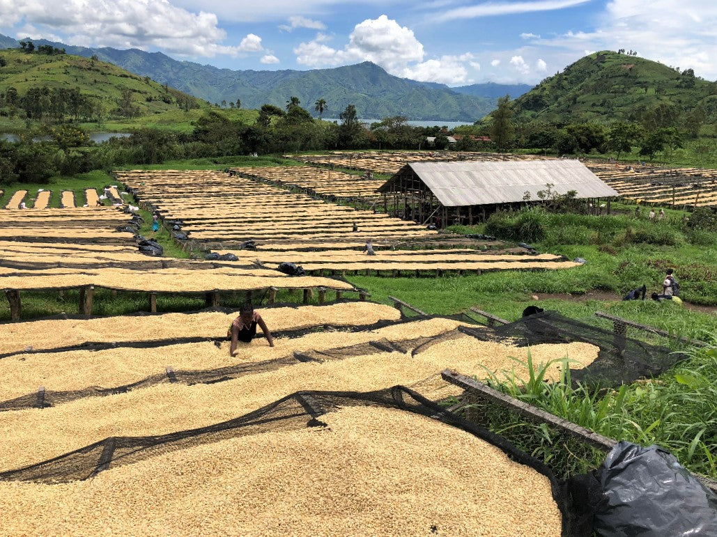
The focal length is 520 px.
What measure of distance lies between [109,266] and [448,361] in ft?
32.2

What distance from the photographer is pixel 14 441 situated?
497 centimetres

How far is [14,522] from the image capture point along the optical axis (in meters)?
3.65

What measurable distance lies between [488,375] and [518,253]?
17.0 meters

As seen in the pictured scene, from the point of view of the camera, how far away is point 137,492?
407cm

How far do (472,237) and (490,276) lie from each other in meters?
7.60

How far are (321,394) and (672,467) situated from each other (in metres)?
3.17

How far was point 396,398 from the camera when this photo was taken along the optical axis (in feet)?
18.1

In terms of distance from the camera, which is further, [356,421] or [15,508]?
[356,421]

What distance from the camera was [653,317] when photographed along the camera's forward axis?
1213 centimetres

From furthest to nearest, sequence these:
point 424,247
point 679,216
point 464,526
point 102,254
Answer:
point 679,216 → point 424,247 → point 102,254 → point 464,526

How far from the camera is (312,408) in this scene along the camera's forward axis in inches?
210

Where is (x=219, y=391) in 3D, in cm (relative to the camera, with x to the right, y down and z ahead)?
(-165, 147, 623)

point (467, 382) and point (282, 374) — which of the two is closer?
point (467, 382)

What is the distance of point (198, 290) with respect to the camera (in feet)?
36.6

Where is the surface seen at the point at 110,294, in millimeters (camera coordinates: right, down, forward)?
(-5938, 617, 12508)

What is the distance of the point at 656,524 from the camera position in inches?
139

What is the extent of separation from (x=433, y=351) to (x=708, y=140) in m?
86.3

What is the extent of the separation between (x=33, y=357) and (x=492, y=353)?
21.2 feet

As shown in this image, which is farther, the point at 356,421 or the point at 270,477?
the point at 356,421

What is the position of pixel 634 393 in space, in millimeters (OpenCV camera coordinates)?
(3366, 1522, 6375)

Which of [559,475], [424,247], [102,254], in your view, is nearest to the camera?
[559,475]

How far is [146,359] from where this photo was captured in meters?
7.49
